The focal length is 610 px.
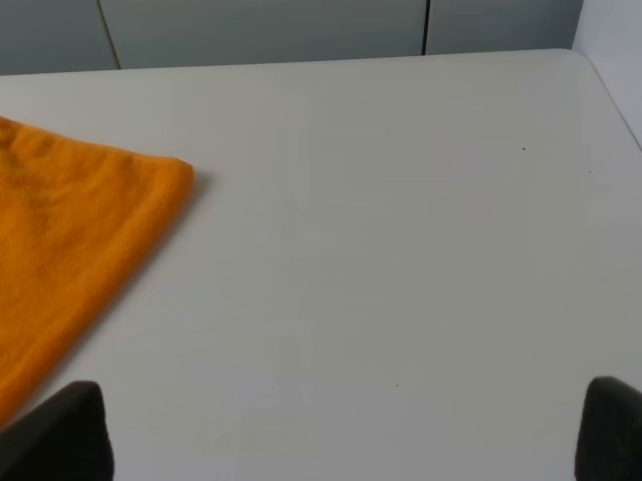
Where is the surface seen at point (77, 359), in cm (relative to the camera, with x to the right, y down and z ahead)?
(-16.0, 7.7, 40.1)

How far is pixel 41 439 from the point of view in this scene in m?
0.095

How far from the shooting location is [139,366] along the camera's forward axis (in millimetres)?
397

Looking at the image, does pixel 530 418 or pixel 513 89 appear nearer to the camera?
pixel 530 418

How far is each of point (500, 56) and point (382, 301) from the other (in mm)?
360

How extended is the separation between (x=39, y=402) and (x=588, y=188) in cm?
43.6

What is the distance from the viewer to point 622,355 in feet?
1.293

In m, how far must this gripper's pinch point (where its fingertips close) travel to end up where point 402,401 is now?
0.266

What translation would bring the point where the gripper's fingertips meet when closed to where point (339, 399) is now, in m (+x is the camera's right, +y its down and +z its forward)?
(0.007, 0.067, 0.255)

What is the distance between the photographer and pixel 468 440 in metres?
0.355

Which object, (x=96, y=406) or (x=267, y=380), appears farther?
(x=267, y=380)

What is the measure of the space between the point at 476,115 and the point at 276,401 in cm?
34.5

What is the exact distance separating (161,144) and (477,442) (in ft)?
1.229

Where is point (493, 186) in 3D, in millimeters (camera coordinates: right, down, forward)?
(141, -45, 509)

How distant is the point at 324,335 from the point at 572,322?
0.166 meters

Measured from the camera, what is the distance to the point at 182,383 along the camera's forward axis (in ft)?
1.271

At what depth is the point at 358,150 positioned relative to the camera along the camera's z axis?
54.7 cm

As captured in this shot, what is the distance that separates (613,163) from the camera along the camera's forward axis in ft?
1.732

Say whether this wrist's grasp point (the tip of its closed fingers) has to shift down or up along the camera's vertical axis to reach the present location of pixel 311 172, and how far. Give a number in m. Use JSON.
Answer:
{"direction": "up", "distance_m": 0.089}

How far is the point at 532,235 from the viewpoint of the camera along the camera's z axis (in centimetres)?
46.8

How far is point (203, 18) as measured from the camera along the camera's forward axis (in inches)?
28.06

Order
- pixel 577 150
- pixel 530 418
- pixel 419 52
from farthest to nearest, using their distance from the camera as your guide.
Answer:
pixel 419 52, pixel 577 150, pixel 530 418

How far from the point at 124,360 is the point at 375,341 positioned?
16.4cm

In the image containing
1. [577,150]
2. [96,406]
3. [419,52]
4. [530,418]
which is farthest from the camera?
[419,52]

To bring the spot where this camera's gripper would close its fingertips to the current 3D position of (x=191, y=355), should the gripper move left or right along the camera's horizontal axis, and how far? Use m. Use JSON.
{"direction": "left", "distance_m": 0.089}

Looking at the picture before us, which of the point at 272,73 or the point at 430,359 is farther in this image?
the point at 272,73

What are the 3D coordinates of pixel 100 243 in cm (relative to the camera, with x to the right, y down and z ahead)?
(-16.7, 0.1, 46.1)
